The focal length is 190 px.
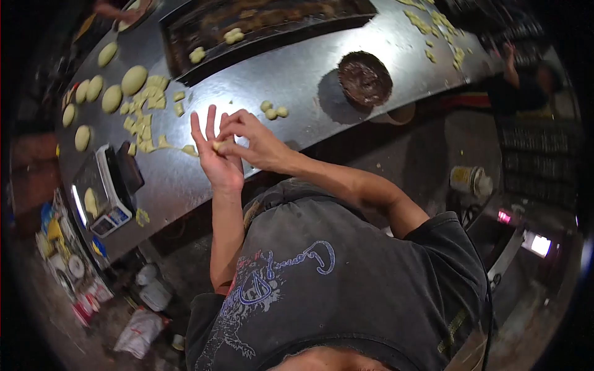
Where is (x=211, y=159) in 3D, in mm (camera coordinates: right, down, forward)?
(-149, -51, 293)

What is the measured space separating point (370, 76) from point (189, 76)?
66.1 centimetres

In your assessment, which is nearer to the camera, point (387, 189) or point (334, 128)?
point (387, 189)

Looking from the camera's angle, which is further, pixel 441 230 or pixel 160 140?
pixel 160 140

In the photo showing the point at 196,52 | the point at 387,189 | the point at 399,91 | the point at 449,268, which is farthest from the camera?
the point at 399,91

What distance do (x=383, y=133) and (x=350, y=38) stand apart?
1003 mm

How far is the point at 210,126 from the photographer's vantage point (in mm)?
340

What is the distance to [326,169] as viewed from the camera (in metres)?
0.340

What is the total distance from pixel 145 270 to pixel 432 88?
95.96 inches

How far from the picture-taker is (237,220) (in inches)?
13.96

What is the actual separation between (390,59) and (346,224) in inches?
28.62

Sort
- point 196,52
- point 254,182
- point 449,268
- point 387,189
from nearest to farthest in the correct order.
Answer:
point 449,268
point 387,189
point 196,52
point 254,182

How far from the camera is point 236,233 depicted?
35.7 centimetres

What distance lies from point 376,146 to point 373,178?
1245 mm

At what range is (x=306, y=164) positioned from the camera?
0.334 meters

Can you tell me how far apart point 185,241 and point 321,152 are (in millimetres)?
1283

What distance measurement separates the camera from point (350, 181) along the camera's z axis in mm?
345

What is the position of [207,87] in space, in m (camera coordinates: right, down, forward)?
(-0.313, -0.349, 0.526)

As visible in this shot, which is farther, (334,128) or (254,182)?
(254,182)

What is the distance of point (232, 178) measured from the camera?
32.2 cm

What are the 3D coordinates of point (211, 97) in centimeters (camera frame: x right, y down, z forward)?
(-29.4, -31.0, 53.1)

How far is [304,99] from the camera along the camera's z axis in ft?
1.880

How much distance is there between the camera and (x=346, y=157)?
1449mm
